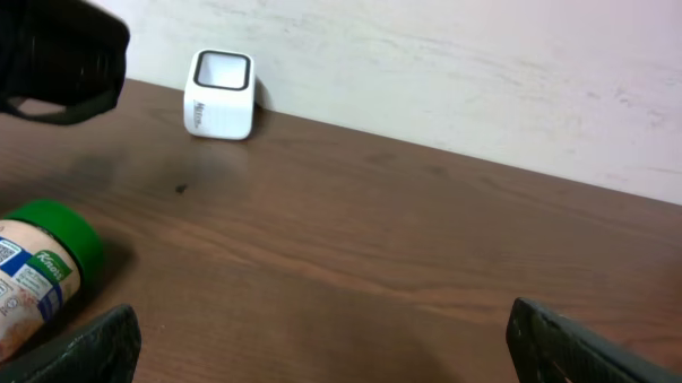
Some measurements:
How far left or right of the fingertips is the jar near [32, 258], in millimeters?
For the jar near [32, 258]: 166 mm left.
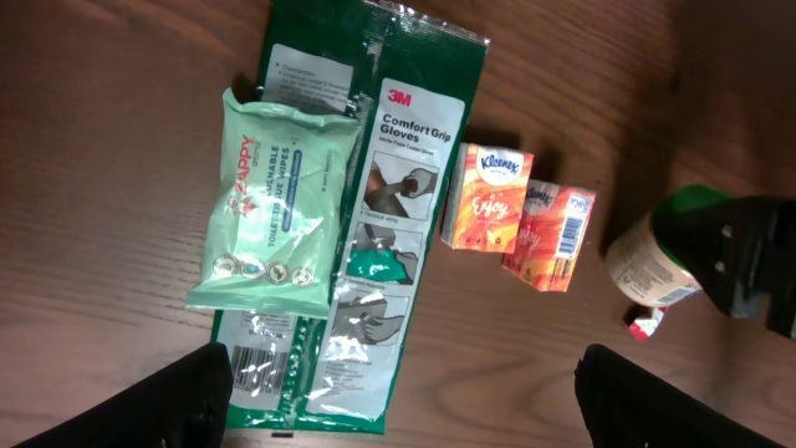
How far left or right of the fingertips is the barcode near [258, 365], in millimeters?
For the barcode near [258, 365]: 98 mm left.
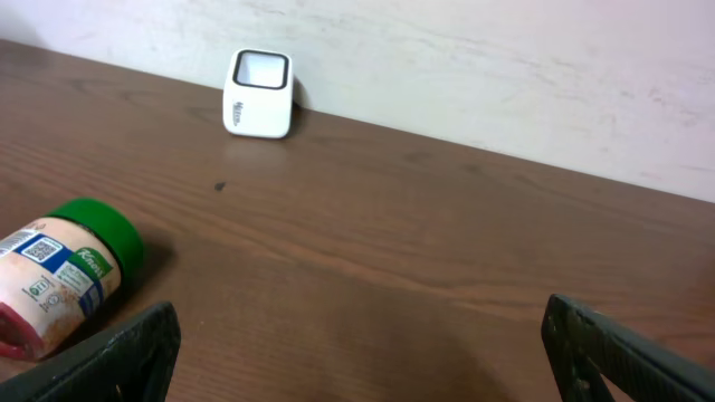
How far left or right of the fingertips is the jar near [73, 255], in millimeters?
For the jar near [73, 255]: 166 mm left.
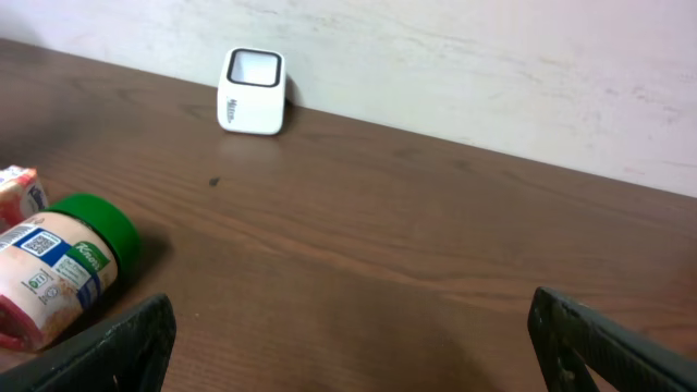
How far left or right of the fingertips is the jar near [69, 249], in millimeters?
For the jar near [69, 249]: 167 mm left.
